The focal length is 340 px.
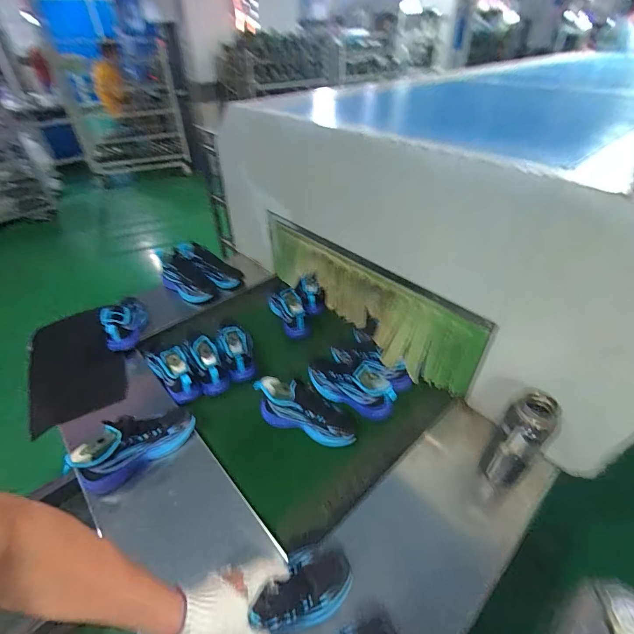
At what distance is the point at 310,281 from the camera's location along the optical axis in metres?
1.111

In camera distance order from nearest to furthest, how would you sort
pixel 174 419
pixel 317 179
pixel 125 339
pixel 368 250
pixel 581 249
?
1. pixel 581 249
2. pixel 174 419
3. pixel 125 339
4. pixel 317 179
5. pixel 368 250

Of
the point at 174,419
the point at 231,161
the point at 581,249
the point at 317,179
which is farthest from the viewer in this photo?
the point at 231,161

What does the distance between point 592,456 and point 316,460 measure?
543mm

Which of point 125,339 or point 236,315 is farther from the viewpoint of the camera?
point 236,315

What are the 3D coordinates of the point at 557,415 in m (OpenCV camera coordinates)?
(0.416, 0.170, 0.595)

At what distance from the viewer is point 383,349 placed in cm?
87.8

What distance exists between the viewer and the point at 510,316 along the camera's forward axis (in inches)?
27.03

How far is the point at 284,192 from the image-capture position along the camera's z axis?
1.268m

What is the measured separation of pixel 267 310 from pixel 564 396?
84.3 cm

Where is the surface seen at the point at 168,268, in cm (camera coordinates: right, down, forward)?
(-51.2, -16.8, 118.4)

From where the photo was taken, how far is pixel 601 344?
0.587 metres

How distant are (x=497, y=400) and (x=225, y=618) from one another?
0.637 metres

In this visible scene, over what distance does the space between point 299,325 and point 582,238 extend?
71.0 centimetres

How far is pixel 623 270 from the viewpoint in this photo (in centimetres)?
52.1

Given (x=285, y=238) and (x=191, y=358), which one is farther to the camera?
(x=285, y=238)

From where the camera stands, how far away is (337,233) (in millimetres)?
1360

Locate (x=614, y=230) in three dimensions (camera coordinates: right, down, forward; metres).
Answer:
(0.435, -0.126, 0.502)

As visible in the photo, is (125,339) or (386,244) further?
(386,244)

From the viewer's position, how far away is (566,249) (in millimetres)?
561

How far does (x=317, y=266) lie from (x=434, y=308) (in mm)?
424

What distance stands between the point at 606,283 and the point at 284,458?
712 millimetres

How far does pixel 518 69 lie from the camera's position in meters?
1.581
